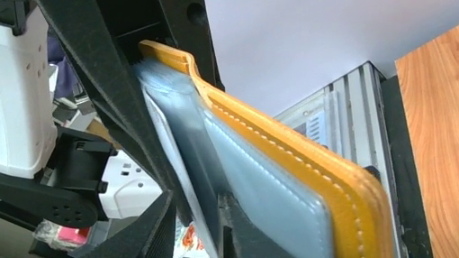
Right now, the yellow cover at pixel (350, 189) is 0.07 meters from the gripper tips.
